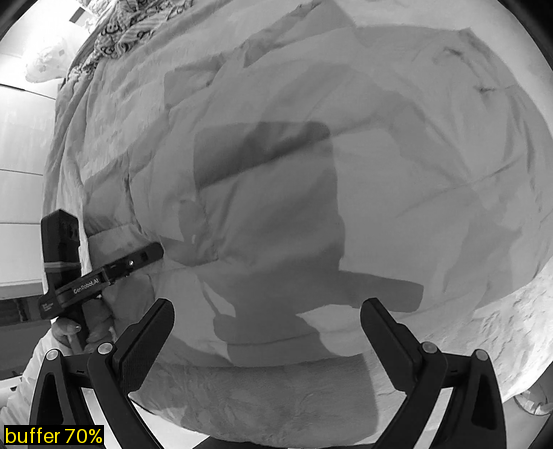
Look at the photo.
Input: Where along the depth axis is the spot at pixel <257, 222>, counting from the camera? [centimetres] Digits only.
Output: 17.0
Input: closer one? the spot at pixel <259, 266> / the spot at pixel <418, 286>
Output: spot at pixel <418, 286>
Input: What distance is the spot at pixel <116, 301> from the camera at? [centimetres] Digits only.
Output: 20.6
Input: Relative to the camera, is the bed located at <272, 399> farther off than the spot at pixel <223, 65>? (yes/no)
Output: no
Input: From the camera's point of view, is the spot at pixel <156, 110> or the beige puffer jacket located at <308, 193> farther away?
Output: spot at pixel <156, 110>
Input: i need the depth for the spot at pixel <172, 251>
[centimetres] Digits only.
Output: 19.5
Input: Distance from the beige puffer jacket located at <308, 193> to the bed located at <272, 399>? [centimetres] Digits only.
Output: 16.9
